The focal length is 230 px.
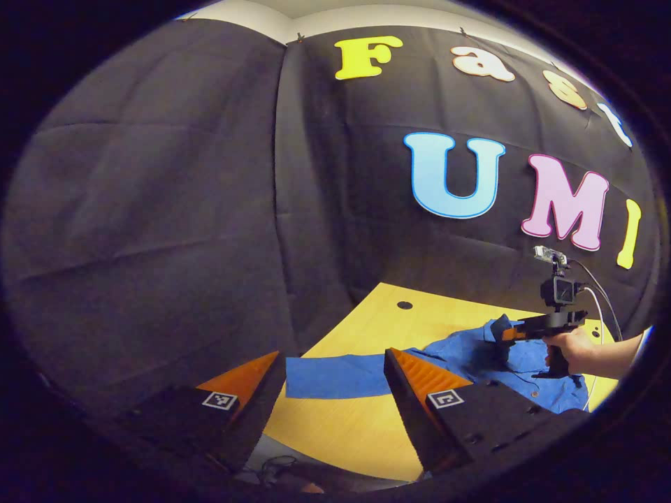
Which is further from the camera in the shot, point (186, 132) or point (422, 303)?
point (422, 303)

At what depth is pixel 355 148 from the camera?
2.345 feet

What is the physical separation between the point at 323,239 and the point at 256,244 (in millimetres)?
277

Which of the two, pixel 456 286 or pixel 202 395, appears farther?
pixel 456 286

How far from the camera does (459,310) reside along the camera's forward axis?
60.9 centimetres

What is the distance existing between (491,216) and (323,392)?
0.70 metres

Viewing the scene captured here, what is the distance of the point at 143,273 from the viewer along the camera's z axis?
0.42 metres

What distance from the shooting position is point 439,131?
0.56 metres

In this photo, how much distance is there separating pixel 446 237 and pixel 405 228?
0.15 m

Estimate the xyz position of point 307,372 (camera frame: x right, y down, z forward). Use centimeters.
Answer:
(-5.5, 27.4, 38.3)

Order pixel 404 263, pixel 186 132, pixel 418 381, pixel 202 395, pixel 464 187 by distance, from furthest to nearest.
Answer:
pixel 404 263
pixel 464 187
pixel 186 132
pixel 418 381
pixel 202 395

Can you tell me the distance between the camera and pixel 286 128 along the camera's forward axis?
68.3 cm

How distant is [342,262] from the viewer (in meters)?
0.90

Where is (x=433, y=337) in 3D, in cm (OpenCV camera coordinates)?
(25.0, 24.6, 49.0)

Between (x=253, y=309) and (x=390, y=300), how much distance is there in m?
0.46

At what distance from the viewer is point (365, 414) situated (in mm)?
280

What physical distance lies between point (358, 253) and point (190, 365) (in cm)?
75.5

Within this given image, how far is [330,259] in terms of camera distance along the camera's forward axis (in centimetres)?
89.7

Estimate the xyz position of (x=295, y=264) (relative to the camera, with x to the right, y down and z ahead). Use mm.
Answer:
(-147, 53, 809)

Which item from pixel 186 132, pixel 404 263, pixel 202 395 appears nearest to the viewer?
pixel 202 395

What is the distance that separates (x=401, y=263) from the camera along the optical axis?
78.6 cm

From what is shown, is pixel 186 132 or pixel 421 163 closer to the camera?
pixel 186 132

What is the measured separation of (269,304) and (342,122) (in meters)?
0.79
